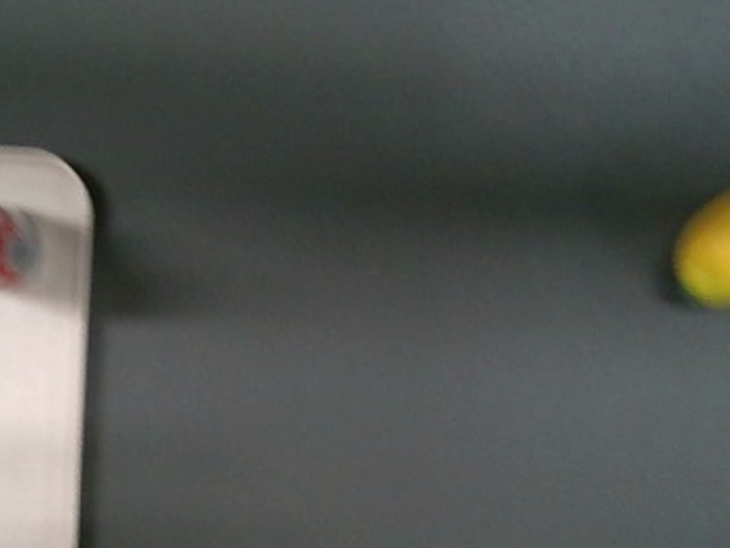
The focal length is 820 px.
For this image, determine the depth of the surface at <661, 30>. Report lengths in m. 0.509 meters
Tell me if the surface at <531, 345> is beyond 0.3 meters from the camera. Yes
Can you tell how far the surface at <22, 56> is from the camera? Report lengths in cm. 48.7 centimeters
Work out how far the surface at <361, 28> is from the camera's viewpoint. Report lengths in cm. 49.9 centimeters
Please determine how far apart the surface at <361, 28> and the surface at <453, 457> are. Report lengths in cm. 26.3 centimeters
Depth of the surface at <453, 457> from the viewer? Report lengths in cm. 49.5 centimeters
